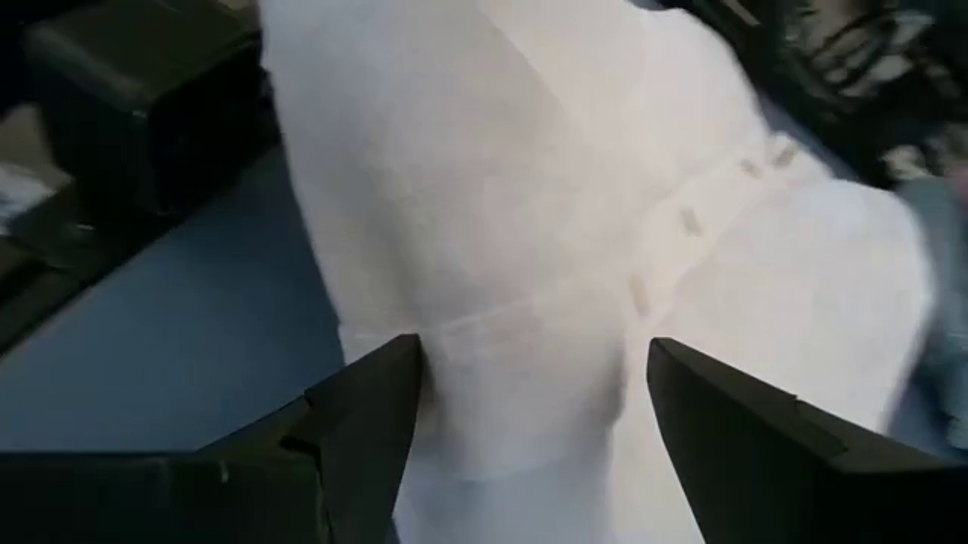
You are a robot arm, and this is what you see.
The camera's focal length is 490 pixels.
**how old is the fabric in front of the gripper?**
Can't tell its age from a photo.

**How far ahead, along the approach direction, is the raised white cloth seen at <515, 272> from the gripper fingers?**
1.0cm.

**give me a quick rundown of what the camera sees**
A rumpled white cloth fills the middle of the view, with two black gripper fingers at the bottom. Behind it is a blue-grey surface, with dark boxy equipment at the upper left and blurry dark clutter at the upper right.

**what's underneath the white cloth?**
The white cloth is over a blue-grey surface.

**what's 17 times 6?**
17 times 6 is 102.

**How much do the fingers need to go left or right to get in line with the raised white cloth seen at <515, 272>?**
Left 0.4cm.

